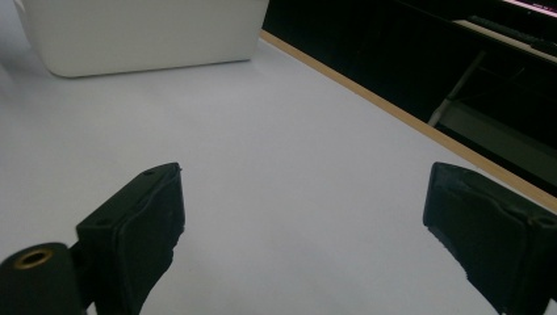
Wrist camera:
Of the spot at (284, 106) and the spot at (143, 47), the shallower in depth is the spot at (143, 47).
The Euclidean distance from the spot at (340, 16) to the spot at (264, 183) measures 145.7 cm.
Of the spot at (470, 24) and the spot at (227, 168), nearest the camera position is the spot at (227, 168).
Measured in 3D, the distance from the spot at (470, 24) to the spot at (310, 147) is 128.7 cm.
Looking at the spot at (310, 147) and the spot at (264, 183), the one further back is the spot at (310, 147).
